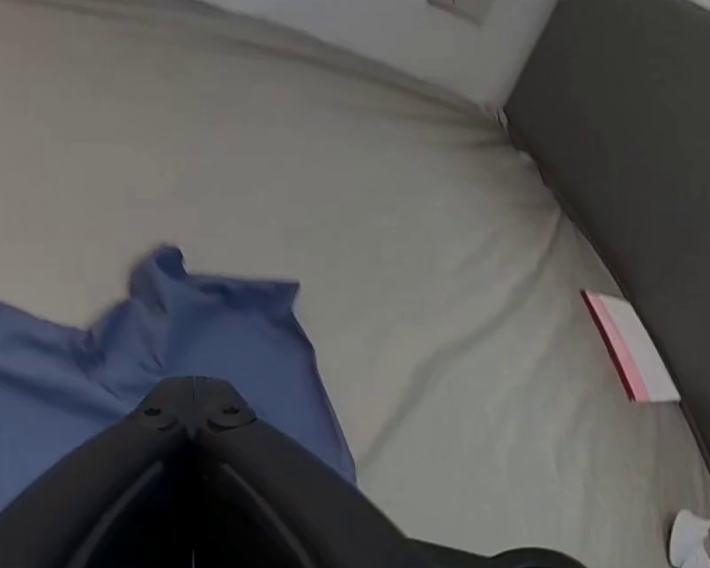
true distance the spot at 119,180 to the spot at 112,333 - 20.1 centimeters
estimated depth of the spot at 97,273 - 38.7 centimeters
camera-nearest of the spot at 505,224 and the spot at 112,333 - the spot at 112,333
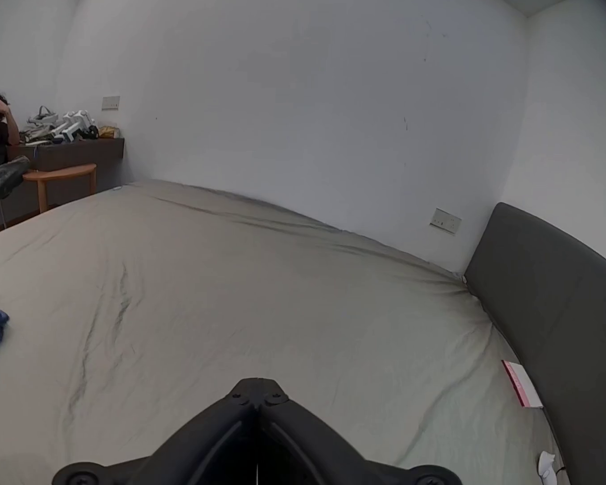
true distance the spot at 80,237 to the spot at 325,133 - 115.2 centimeters
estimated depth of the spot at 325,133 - 121.8 centimeters
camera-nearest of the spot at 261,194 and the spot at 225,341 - the spot at 225,341
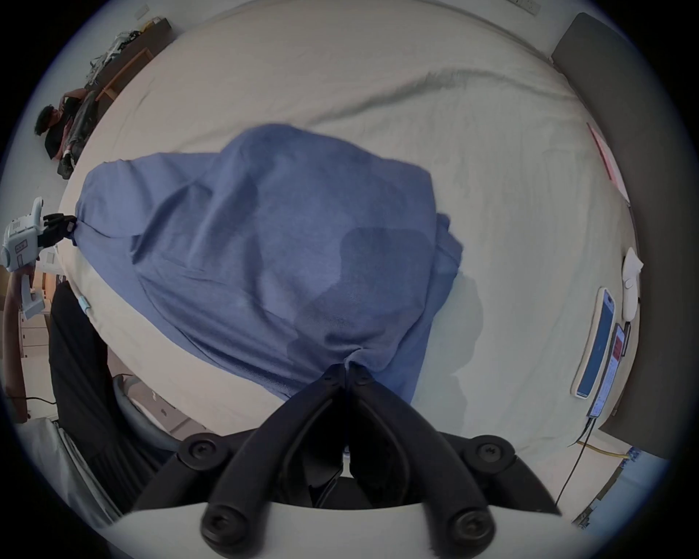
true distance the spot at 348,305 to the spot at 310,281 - 3.2 centimeters
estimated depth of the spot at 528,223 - 14.4 centimeters
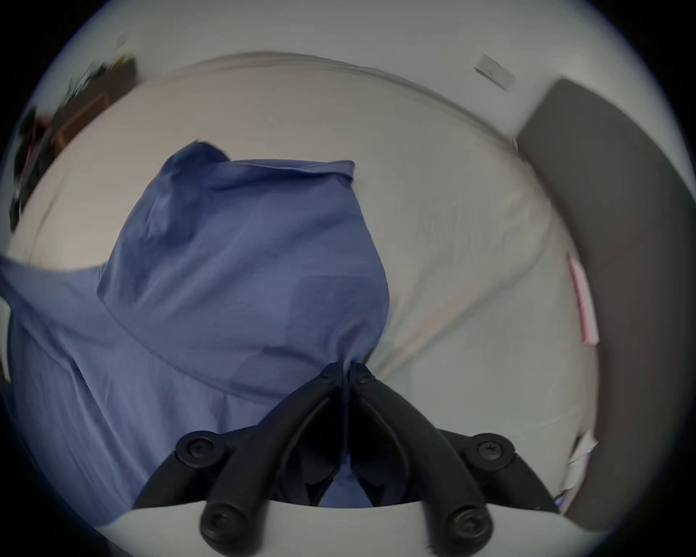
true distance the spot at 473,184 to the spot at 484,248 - 12.7 centimeters
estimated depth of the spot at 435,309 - 14.3 centimeters
